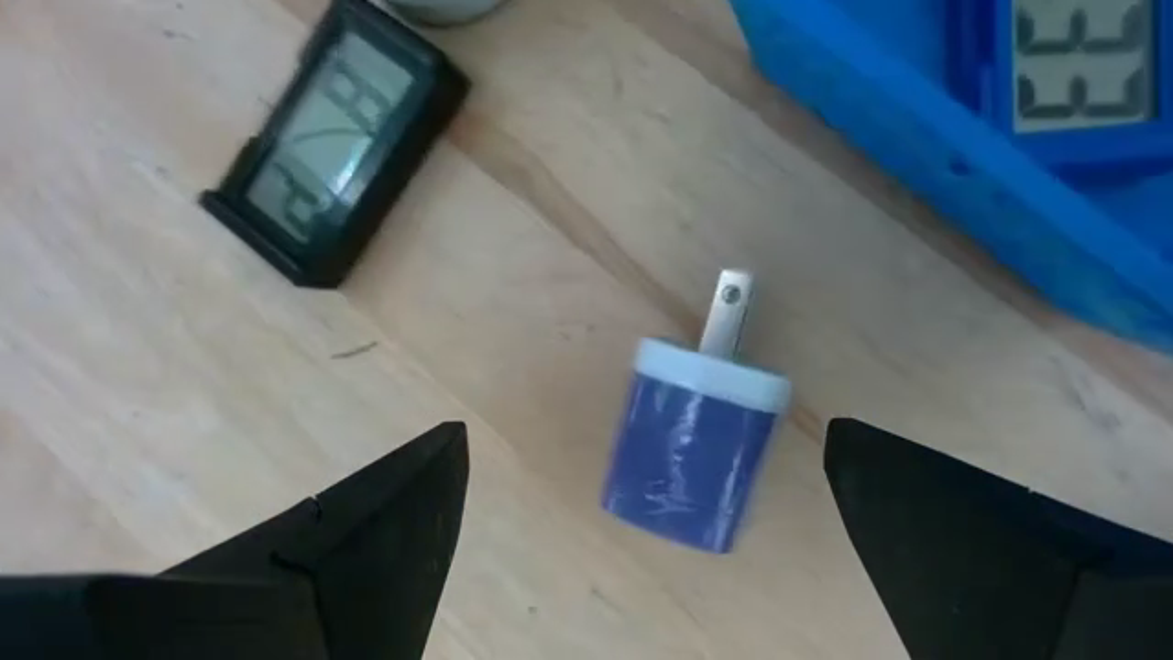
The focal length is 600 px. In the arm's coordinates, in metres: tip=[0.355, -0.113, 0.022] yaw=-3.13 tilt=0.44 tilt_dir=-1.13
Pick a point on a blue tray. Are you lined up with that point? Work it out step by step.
Blue tray: pixel (935, 127)
Spot straight below the gripper: (645, 439)
Gap right in the image ~ 0.039 m
Gap up in the image ~ 0.043 m
Image right, in the arm's axes = (cos(yaw), sin(yaw)) = (cos(-3.13), sin(-3.13)) = (-1.000, -0.012)
Image up, in the arm's axes = (-sin(yaw), cos(yaw)) = (0.012, -1.000)
Move = gap right * image right + gap up * image up = 0.039 * (-1.000, -0.012) + 0.043 * (0.012, -1.000) = (-0.038, -0.043) m
New position = tip + move = (0.355, -0.113) + (-0.038, -0.043) = (0.317, -0.156) m
Length of the move = sqrt((-0.038)**2 + (-0.043)**2) = 0.057 m
Lined up (within 0.02 m)? 0.057 >= 0.02, so no
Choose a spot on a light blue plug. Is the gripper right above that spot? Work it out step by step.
Light blue plug: pixel (697, 440)
Spot straight below the gripper: (645, 439)
Gap right in the image ~ 0.009 m
Gap up in the image ~ 0.001 m
Image right, in the arm's axes = (cos(yaw), sin(yaw)) = (cos(-3.13), sin(-3.13)) = (-1.000, -0.012)
Image up, in the arm's axes = (-sin(yaw), cos(yaw)) = (0.012, -1.000)
Move = gap right * image right + gap up * image up = 0.009 * (-1.000, -0.012) + 0.001 * (0.012, -1.000) = (-0.009, -0.001) m
New position = tip + move = (0.355, -0.113) + (-0.009, -0.001) = (0.346, -0.114) m
Length of the move = sqrt((-0.009)**2 + (-0.001)**2) = 0.009 m
Lined up (within 0.02 m)? 0.009 < 0.02, so yes
